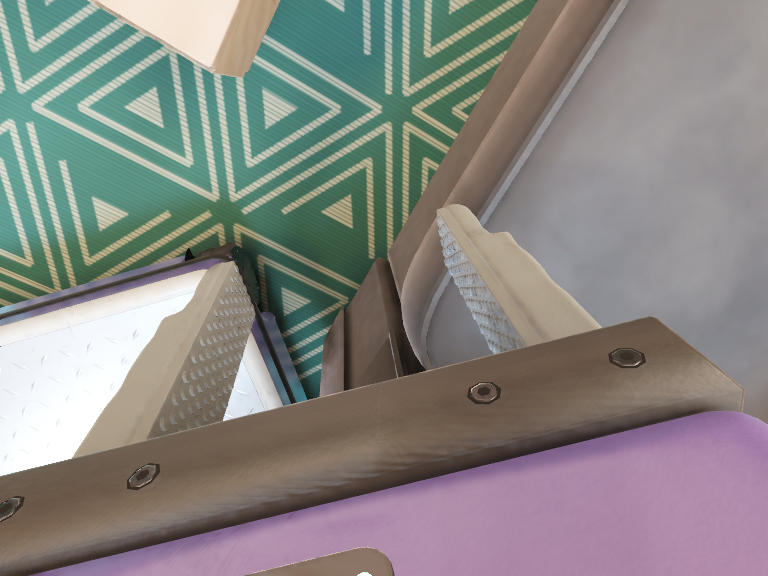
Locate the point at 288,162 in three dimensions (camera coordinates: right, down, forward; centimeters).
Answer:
(-13.5, -17.7, 68.1)

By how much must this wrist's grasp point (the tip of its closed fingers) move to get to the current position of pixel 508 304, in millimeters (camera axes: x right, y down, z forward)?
(44, 13, -76)

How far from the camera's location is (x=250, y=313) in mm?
184

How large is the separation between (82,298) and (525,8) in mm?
669

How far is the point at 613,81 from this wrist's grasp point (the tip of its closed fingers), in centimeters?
19.6

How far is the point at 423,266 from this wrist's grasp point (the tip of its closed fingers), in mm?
168

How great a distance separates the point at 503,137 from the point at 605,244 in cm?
9.4

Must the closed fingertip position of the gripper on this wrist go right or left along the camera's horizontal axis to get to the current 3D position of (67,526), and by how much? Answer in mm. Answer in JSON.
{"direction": "left", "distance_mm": 27}

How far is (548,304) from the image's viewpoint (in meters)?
0.10

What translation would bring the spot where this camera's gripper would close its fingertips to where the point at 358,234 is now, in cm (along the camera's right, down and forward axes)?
(-2.3, -7.1, 54.4)

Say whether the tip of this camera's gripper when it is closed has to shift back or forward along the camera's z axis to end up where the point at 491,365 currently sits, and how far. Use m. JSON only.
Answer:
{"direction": "back", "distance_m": 0.111}

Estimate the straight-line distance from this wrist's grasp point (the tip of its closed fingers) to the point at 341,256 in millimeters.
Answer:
558

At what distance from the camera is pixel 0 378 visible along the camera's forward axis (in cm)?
56.3

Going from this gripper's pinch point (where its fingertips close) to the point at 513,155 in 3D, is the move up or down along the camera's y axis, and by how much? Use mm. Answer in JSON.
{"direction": "up", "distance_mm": 72}

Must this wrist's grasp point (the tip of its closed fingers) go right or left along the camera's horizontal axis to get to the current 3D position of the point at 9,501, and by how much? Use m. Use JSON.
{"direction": "left", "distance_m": 0.039}

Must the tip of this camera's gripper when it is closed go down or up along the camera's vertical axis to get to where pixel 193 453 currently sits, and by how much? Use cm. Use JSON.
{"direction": "down", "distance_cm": 3.4}

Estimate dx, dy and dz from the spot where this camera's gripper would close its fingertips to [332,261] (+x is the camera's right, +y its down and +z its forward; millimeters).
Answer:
(-63, -31, 556)

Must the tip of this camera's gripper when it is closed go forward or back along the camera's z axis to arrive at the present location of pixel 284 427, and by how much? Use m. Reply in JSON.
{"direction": "back", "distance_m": 0.113}

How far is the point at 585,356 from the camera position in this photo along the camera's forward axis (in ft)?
0.23

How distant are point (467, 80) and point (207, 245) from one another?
44.0 centimetres
